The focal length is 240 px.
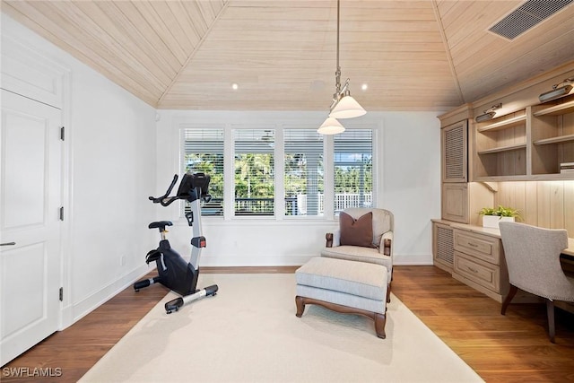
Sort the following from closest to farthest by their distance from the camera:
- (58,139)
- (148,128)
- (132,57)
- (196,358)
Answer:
(196,358) < (58,139) < (132,57) < (148,128)

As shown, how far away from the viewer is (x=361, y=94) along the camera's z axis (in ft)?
12.7

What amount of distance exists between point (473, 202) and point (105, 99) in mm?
5159

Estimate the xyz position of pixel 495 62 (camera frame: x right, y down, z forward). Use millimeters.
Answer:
(2653, -1643, 3059)

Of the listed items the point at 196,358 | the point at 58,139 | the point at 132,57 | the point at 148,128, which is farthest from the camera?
the point at 148,128

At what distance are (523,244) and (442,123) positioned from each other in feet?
8.44

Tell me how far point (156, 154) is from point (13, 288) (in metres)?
2.66

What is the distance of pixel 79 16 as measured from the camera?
2129 mm

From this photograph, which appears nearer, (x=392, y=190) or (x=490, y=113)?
(x=490, y=113)

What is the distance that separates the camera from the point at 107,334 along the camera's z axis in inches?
88.1

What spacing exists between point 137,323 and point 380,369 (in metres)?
2.27

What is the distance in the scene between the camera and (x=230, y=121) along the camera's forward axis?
4.22 m

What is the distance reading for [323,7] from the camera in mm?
2643

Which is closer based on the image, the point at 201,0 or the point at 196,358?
the point at 196,358

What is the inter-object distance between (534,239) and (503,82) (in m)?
2.45

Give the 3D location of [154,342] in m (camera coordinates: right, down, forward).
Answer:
(-1.15, 1.31, 2.09)

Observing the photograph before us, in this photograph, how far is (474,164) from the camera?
3.51 metres

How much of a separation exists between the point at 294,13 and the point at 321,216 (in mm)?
2950

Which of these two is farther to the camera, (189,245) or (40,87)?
(189,245)

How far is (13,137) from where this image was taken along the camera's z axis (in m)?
1.91

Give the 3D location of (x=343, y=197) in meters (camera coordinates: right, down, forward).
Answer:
(1.01, 0.11, 4.28)

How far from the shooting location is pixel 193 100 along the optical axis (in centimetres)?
397

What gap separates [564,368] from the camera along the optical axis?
1.81 m
